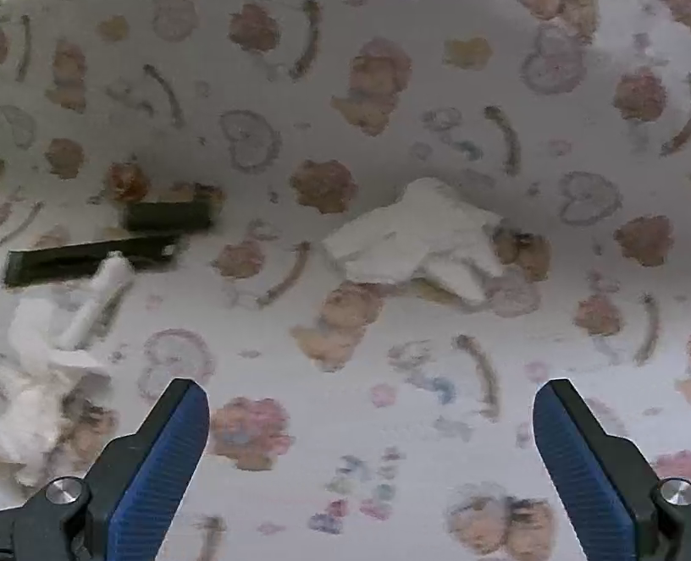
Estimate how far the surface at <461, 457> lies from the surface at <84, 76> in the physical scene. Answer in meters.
0.257 m
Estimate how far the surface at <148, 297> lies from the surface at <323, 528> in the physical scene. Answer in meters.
0.129 m
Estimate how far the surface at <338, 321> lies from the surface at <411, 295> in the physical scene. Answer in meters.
0.034 m
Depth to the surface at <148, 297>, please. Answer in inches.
I'd estimate 9.0 in.
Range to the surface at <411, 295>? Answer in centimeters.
22.7 cm or so.
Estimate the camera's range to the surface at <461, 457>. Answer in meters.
It's roughly 0.179 m from the lens.
